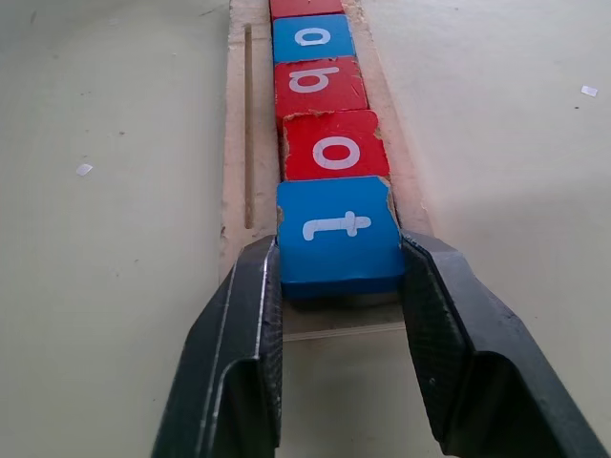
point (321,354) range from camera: 9.2 cm
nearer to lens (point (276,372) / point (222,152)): point (276,372)
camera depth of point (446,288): 6.7 cm
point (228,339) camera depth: 6.1 cm
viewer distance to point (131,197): 12.2 cm
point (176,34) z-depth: 17.1 cm
